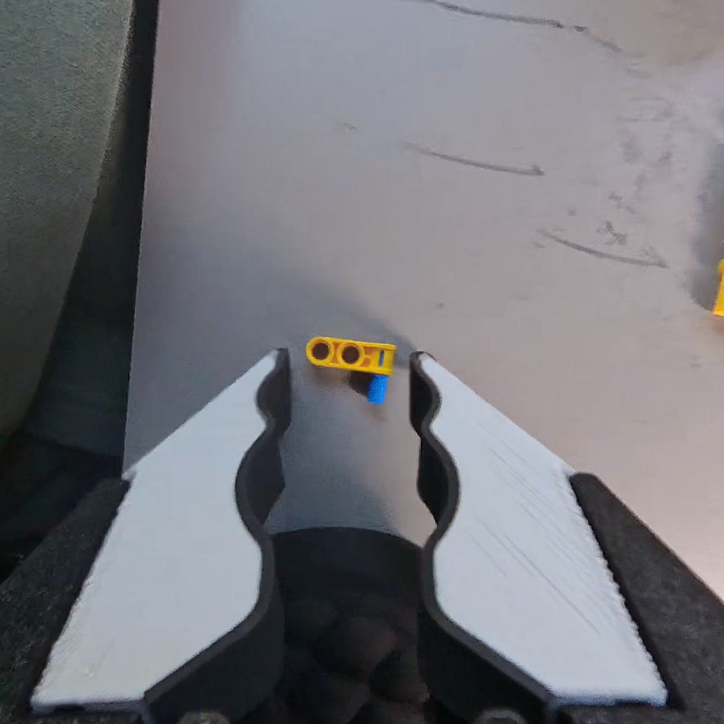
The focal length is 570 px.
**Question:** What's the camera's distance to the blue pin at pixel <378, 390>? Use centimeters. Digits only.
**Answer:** 15.1

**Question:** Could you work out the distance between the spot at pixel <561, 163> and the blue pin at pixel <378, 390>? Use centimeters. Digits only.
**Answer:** 7.7

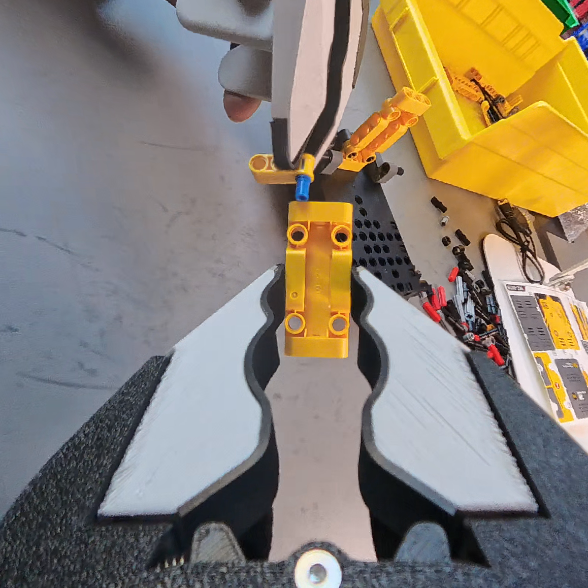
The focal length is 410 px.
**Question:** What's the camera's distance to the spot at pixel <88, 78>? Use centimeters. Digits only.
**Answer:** 20.4

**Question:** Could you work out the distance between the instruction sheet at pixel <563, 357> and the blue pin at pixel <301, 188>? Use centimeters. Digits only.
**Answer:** 31.9

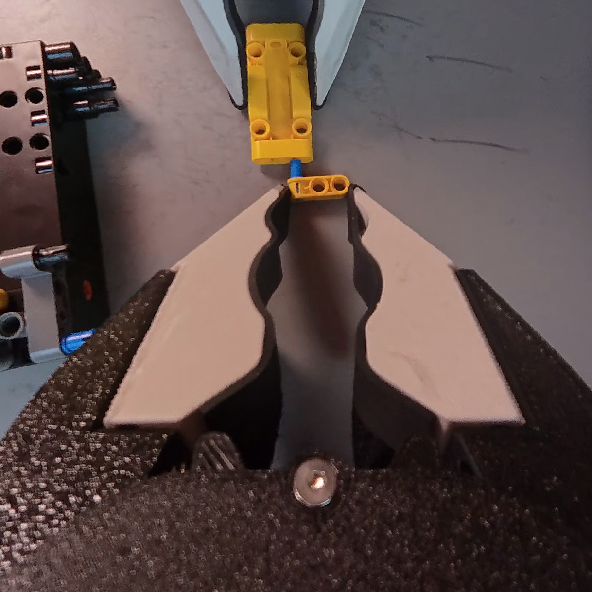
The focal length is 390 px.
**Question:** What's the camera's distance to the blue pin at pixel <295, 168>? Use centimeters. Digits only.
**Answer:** 14.5

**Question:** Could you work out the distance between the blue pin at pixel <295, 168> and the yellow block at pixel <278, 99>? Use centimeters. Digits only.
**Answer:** 2.9

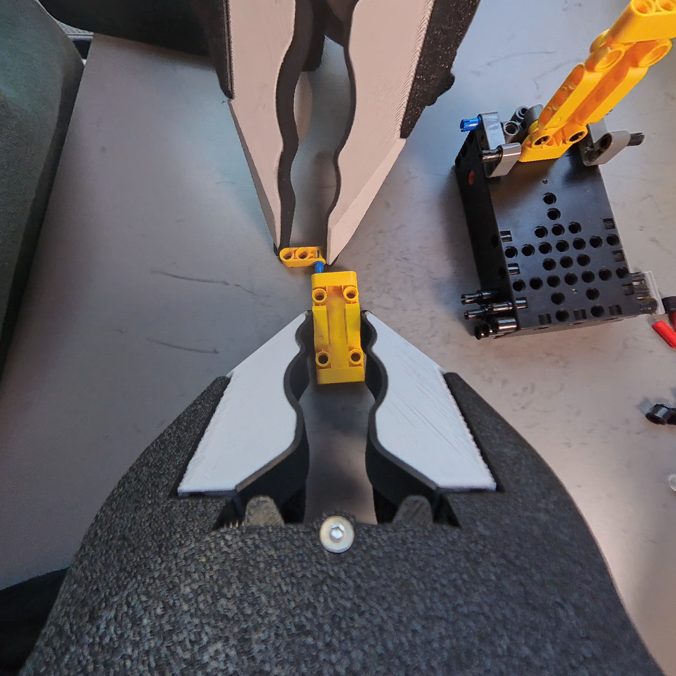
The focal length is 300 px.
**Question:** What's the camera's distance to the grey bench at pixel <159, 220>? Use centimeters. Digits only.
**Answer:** 16.6

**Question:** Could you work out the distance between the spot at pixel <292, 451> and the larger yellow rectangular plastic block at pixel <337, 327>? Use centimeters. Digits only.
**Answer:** 8.7

